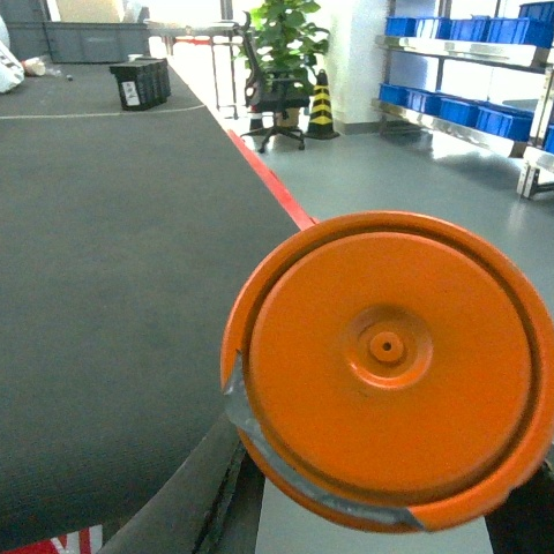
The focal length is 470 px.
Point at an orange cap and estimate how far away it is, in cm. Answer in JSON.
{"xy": [398, 346], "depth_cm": 6.7}
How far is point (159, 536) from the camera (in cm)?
6.1
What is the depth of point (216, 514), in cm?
6.4
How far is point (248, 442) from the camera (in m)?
0.070
